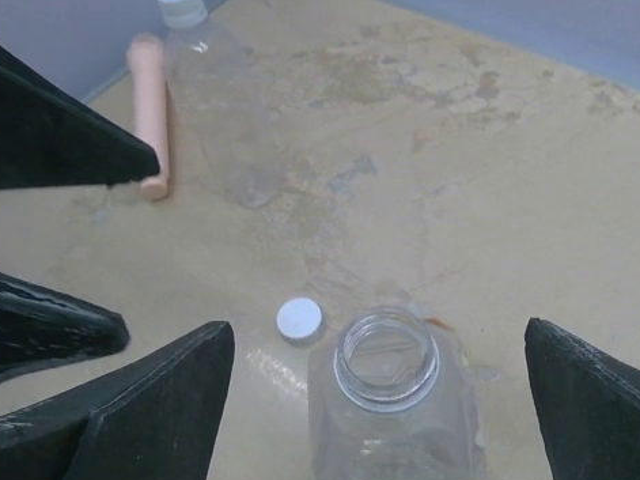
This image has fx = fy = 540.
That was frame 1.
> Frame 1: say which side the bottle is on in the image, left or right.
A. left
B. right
A
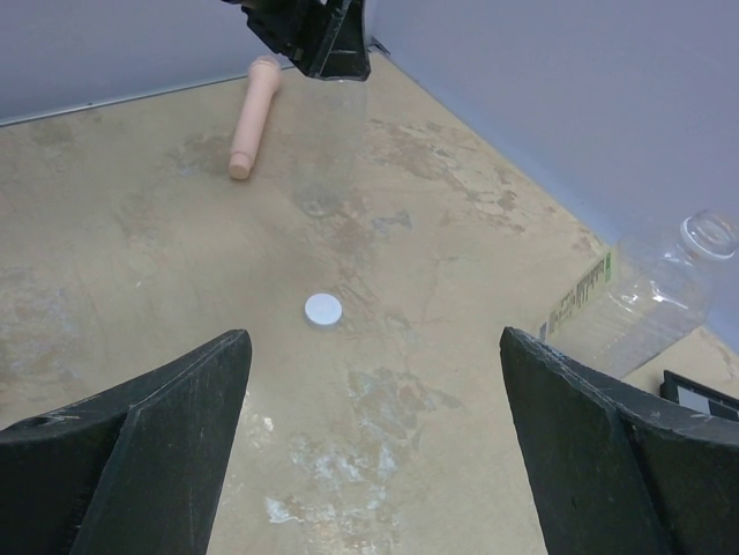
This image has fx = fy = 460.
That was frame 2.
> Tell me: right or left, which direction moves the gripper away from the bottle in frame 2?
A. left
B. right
A
